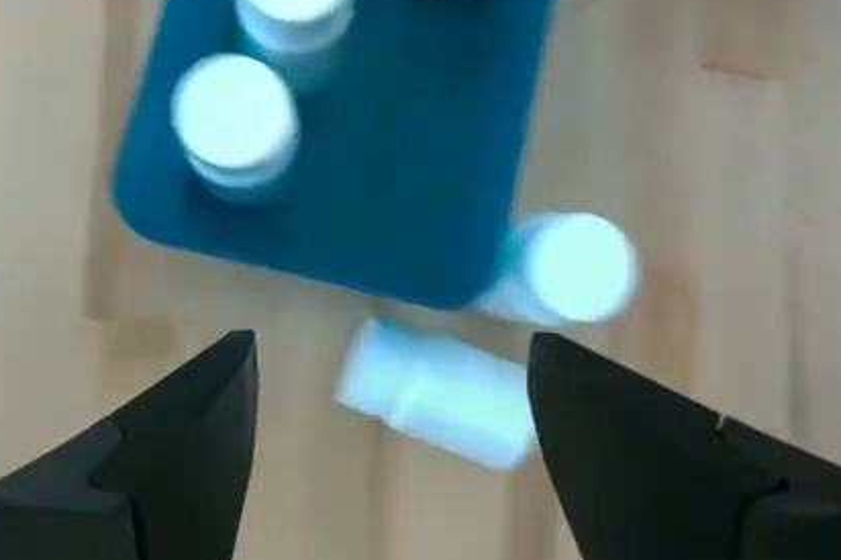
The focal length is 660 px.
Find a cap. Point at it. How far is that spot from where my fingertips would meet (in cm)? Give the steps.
Where the fingertips would meet: pixel (397, 365), depth ≈ 11.0 cm
Cap: pixel (233, 99), depth ≈ 20.2 cm
Forward = object depth - fingertip depth = 20.2 - 11.0 = 9.2 cm
Right of the fingertips ≈ -4.1 cm
Down from the fingertips ≈ -6.5 cm
Total distance = √(forward² + right² + down²) = √(9.2² + (-4.1)² + (-6.5)²) = 12.0 cm
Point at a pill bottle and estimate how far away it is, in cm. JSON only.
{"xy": [568, 272], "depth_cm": 21.3}
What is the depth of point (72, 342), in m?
0.260
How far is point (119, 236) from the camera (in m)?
0.266
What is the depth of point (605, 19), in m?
0.296
